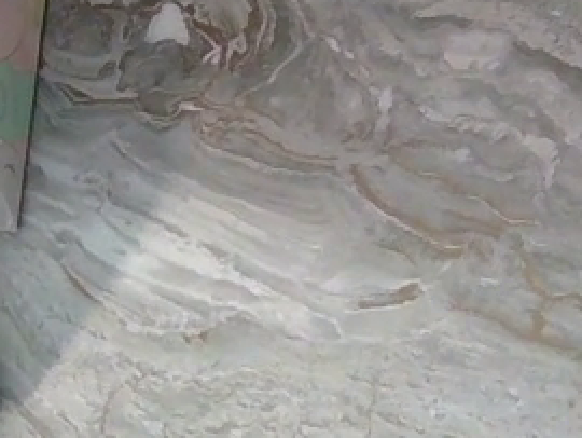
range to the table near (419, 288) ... 29.4 cm
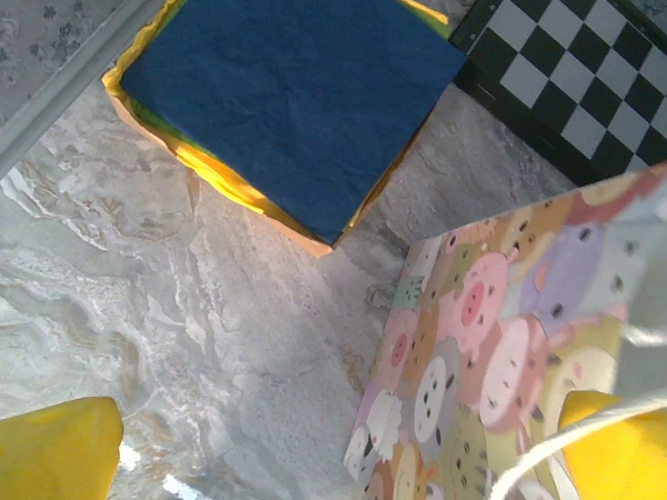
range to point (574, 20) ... 44.0 cm
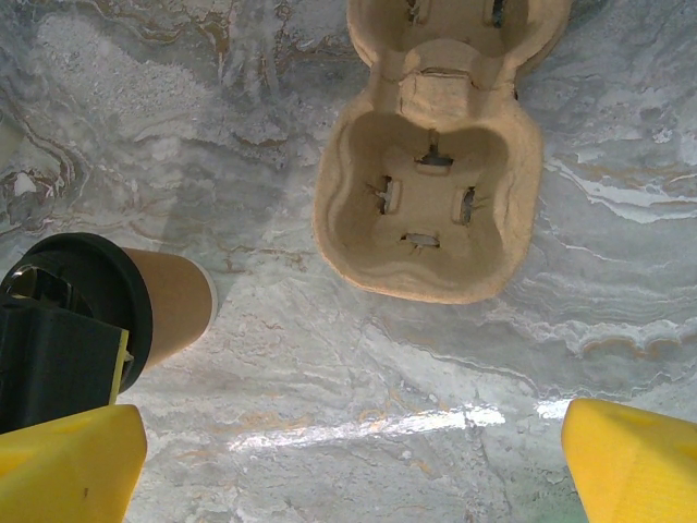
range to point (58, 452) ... 6.9 cm
